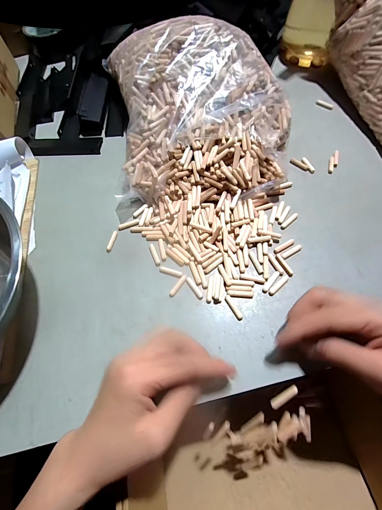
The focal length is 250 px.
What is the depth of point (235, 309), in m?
0.28
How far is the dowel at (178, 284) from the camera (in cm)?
29.9
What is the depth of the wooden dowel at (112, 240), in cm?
32.9
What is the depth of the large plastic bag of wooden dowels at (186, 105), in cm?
36.0
